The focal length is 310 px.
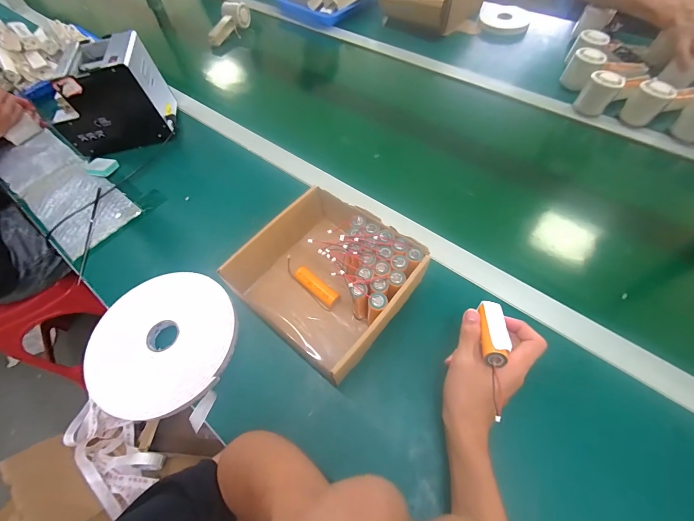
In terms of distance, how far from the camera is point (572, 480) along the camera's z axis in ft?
1.11

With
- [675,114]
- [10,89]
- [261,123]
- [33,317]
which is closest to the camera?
[675,114]

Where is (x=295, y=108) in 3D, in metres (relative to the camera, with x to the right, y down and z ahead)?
(-0.255, -0.748, 1.506)

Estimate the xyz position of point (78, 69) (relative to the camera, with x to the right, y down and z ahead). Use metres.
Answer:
(-0.464, -0.330, 0.528)

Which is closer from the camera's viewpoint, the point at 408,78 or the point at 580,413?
the point at 580,413

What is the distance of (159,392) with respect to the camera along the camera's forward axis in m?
0.36

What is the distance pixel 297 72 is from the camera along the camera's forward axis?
1453mm

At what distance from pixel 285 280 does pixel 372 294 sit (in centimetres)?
15.3

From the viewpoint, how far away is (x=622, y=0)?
63.1cm

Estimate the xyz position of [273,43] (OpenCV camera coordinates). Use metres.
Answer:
(-0.351, -1.031, 1.450)

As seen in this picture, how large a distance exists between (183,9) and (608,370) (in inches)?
75.42

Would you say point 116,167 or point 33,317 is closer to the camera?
point 116,167

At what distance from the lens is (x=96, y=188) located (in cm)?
56.1

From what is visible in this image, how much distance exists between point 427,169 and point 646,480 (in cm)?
95.3

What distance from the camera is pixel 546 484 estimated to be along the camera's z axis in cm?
35.1

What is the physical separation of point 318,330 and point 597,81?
679 millimetres

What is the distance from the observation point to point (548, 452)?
361 mm

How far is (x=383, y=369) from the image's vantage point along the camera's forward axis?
0.38 m

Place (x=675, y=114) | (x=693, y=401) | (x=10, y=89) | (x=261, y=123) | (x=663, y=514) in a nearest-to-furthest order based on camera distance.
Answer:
(x=663, y=514) < (x=693, y=401) < (x=675, y=114) < (x=10, y=89) < (x=261, y=123)

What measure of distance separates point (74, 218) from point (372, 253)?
532 millimetres

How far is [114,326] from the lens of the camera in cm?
40.9

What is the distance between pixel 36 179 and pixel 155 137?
0.23 metres

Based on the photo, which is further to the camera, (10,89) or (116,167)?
(10,89)
